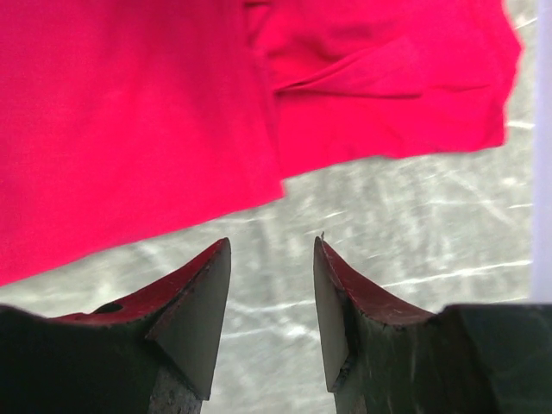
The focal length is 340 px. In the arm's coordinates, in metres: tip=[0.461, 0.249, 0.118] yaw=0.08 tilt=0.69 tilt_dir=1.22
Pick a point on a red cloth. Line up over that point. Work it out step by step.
Red cloth: at (158, 116)
Spot straight below the gripper: (231, 198)
Gap right in the picture ≈ -0.044 m
Gap up in the picture ≈ 0.056 m
Picture right, in the arm's axes = (cos(yaw), sin(yaw)) = (cos(0.08), sin(0.08)) = (0.997, 0.080)
Picture up, in the arm's axes = (-sin(yaw), cos(yaw)) = (-0.080, 0.997)
Move = gap right × picture right + gap up × picture up = -0.044 × (0.997, 0.080) + 0.056 × (-0.080, 0.997) = (-0.048, 0.052) m
Goal = tip + move = (0.461, 0.249) + (-0.048, 0.052) = (0.413, 0.301) m
Distance to move = √((-0.048)² + 0.052²) = 0.071 m
Lined up to begin with (within 0.02 m)? 0.071 ≥ 0.02, so no
